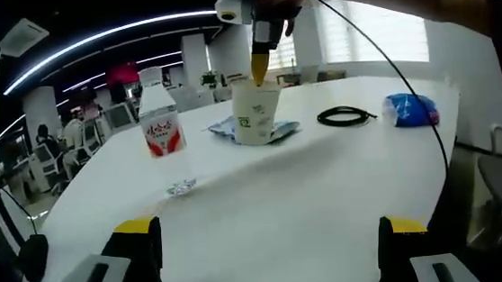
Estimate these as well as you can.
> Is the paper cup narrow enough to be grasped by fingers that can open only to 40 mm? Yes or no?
No
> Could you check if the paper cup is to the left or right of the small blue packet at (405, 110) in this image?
Left
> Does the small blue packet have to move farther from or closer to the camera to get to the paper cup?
Closer
